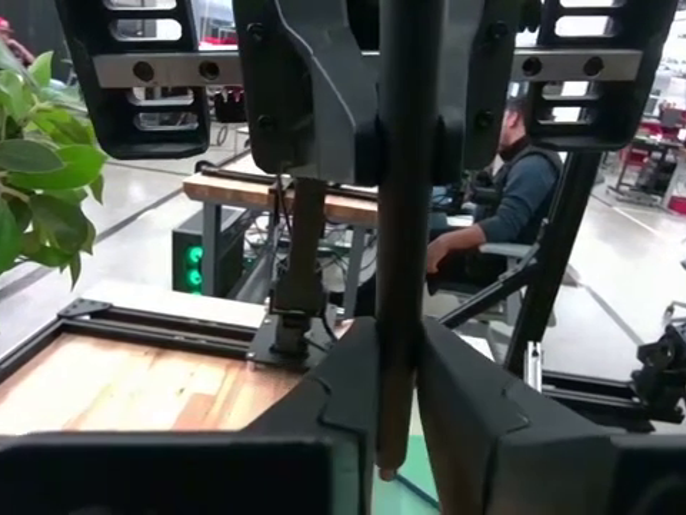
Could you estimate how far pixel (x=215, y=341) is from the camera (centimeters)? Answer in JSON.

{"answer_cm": 76.3}

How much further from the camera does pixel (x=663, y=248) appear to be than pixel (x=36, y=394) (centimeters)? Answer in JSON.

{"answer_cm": 399.2}

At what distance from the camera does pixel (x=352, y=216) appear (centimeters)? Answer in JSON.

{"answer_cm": 167.6}

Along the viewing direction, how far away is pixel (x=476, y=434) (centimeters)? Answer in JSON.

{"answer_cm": 6.7}

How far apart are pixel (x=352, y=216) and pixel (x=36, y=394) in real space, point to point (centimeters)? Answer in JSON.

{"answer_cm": 118.8}

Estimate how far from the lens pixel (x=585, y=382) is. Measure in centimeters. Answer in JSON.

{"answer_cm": 76.5}

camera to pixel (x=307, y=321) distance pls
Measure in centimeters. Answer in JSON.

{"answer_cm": 72.8}

